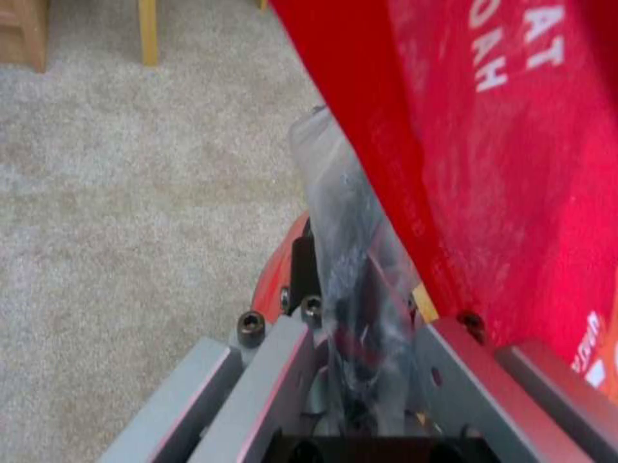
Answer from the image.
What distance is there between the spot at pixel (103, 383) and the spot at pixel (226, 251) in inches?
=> 7.7
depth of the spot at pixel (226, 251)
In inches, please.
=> 18.8
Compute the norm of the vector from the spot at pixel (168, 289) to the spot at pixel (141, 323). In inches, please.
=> 1.8
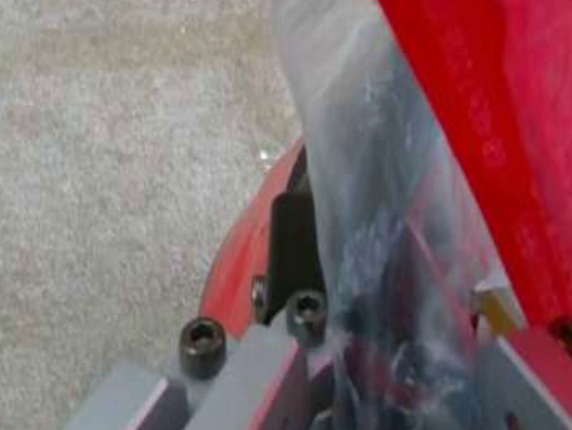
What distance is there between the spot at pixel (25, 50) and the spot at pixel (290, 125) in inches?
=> 9.7
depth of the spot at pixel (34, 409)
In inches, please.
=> 14.1
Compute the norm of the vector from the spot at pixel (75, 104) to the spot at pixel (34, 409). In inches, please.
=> 7.7
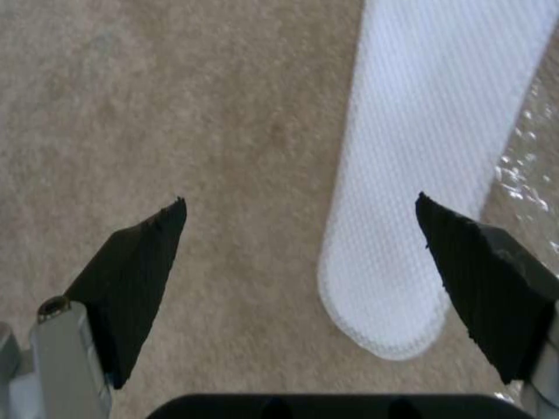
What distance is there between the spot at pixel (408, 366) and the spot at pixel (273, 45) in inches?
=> 8.2
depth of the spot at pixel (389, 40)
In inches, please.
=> 7.6
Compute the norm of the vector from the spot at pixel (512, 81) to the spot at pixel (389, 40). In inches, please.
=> 3.0
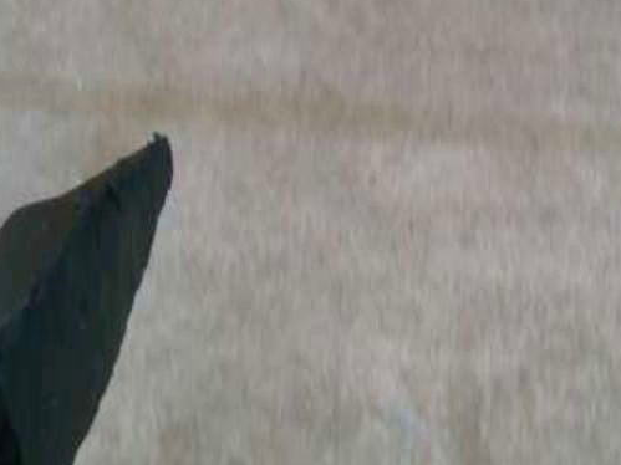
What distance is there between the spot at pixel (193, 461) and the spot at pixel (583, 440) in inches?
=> 10.4
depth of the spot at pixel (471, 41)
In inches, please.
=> 26.1
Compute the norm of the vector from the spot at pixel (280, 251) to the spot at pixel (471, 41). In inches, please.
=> 12.1
